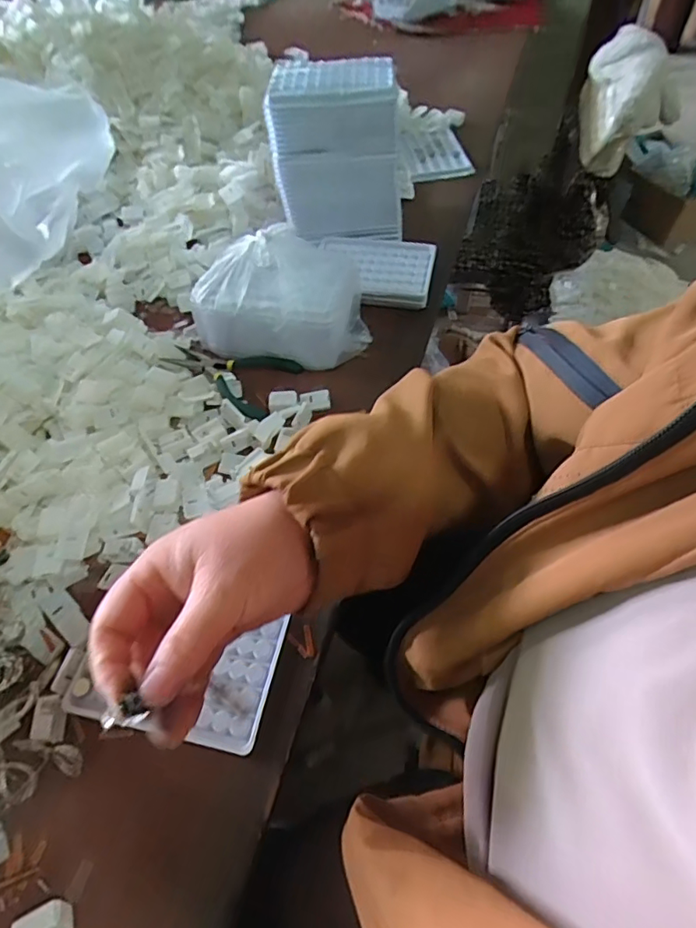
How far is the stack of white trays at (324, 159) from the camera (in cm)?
57.3
